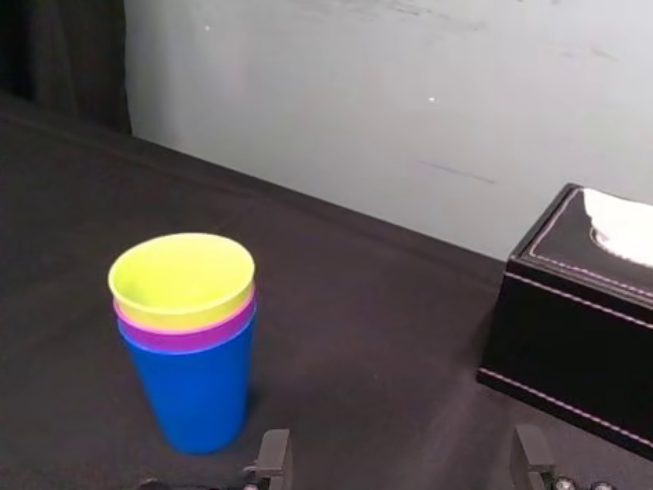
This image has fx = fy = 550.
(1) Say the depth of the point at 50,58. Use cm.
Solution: Approximately 90.1 cm
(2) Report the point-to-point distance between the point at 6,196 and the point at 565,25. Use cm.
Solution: Approximately 59.3 cm
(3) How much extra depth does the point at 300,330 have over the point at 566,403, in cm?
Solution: Approximately 7.1 cm
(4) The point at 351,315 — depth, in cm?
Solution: Approximately 39.3 cm
